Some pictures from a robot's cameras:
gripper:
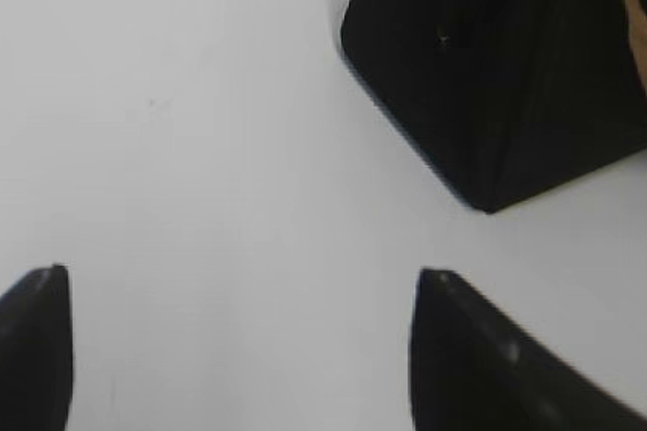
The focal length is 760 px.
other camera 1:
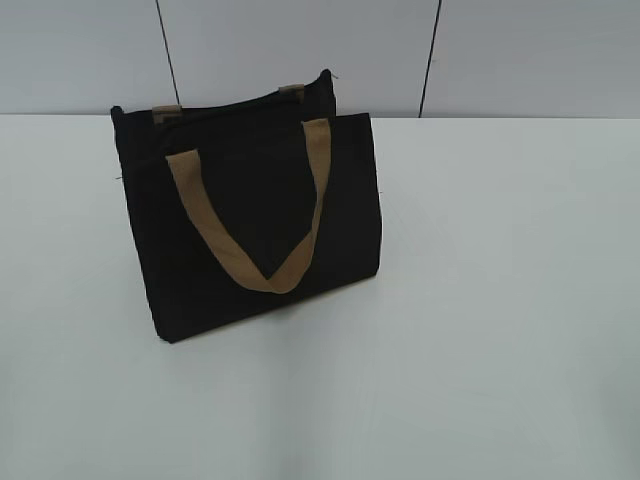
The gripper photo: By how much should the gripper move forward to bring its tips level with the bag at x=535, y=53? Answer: The fingertips would draw even with the bag at x=535, y=53 after a forward move of 9.0 in.
